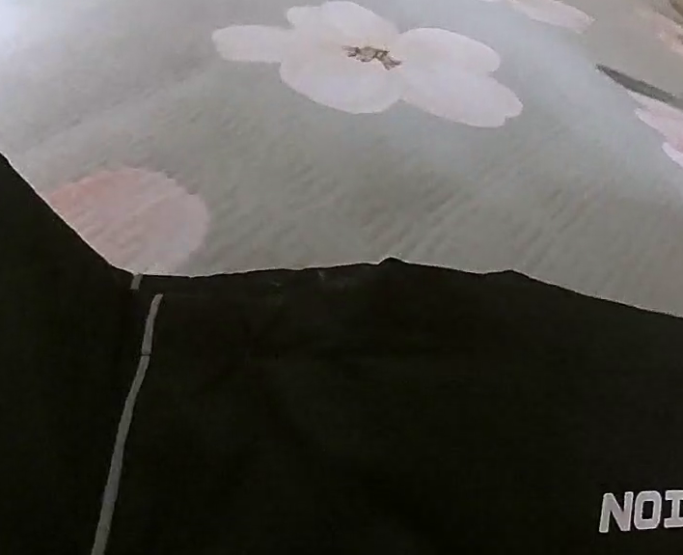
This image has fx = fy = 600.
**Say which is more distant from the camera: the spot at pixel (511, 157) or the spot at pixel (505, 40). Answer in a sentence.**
The spot at pixel (505, 40) is further away.

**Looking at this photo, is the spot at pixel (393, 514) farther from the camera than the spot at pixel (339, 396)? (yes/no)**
no

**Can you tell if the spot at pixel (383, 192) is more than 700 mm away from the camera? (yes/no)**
no

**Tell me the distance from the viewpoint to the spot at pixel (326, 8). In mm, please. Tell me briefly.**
Estimated at 476 mm.

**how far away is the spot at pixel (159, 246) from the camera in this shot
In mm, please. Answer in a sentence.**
That's 246 mm.

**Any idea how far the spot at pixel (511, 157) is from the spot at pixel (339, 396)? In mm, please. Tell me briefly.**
Approximately 241 mm.

